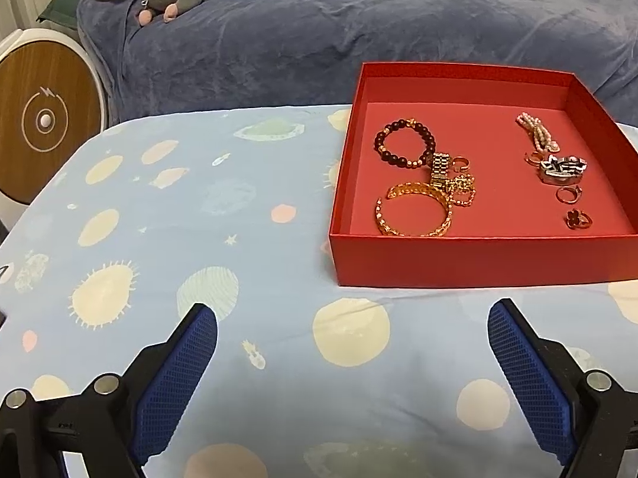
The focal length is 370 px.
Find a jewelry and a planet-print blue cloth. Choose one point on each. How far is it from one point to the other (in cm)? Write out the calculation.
Jewelry: pixel (422, 130), depth ~ 34.1 cm
Planet-print blue cloth: pixel (353, 433), depth ~ 16.3 cm
Difference in the image plane ~ 20.2 cm
Depth difference = 34.1 - 16.3 = 17.8 cm
Total distance = sqrt(difference in the image plane**2 + depth difference**2) = sqrt(20.2**2 + 17.8**2) = 26.9 cm
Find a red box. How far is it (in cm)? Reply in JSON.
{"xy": [452, 95], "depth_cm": 37.6}
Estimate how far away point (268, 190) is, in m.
0.303
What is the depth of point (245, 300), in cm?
22.8
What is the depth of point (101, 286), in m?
0.239
